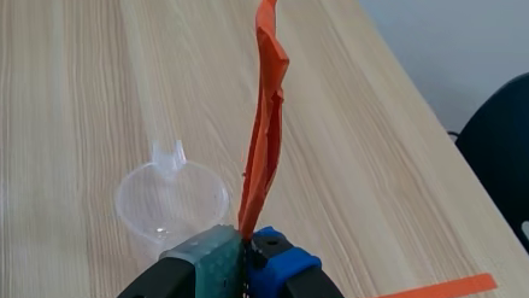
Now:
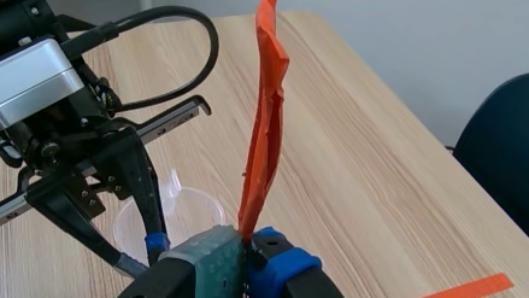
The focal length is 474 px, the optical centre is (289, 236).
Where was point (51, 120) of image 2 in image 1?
moved
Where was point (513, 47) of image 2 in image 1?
out of view
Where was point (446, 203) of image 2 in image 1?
[444, 196]
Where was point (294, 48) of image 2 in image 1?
[311, 13]
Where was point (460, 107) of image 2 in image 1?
[470, 89]
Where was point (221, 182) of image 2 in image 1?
[223, 151]
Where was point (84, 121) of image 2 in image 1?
moved
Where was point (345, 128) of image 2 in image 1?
[353, 106]
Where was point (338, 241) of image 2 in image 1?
[334, 225]
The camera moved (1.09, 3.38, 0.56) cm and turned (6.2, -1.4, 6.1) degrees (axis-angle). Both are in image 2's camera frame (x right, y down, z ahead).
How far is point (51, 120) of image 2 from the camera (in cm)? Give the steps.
Same point in image 1: it moved, so can't triangulate
Depth by eye ≈ 28.3 cm
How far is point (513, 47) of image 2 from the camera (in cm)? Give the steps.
Same point in image 1: out of view, so can't triangulate
Depth by eye ≈ 89.7 cm
